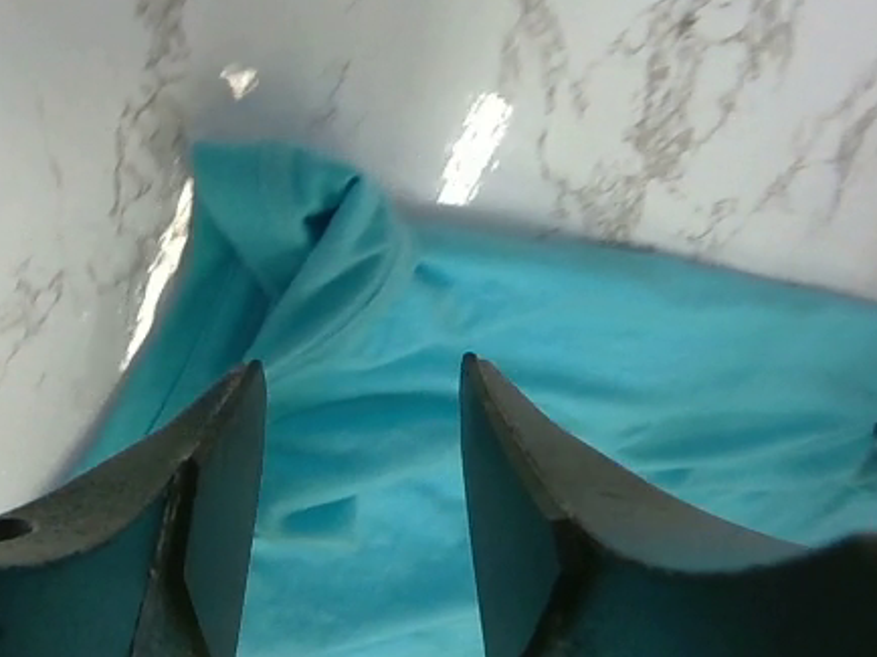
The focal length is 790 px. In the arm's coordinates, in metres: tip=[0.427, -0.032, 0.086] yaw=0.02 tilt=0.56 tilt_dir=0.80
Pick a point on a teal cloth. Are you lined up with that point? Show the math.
Teal cloth: at (740, 389)
Going straight down, the gripper lands at: (254, 236)
Error right in the image ≈ 0.212 m
Error up in the image ≈ -0.119 m
Image right, in the arm's axes = (cos(yaw), sin(yaw)) = (cos(0.02), sin(0.02)) = (1.000, 0.020)
Image up, in the arm's axes = (-sin(yaw), cos(yaw)) = (-0.020, 1.000)
Move = error right * image right + error up * image up = 0.212 * (1.000, 0.020) + (-0.119) * (-0.020, 1.000) = (0.214, -0.115) m
Target = tip + move = (0.427, -0.032) + (0.214, -0.115) = (0.641, -0.147) m
Length of the move = sqrt(0.214^2 + (-0.115)^2) = 0.243 m
Lined up (within 0.02 m)? 0.243 >= 0.02, so no
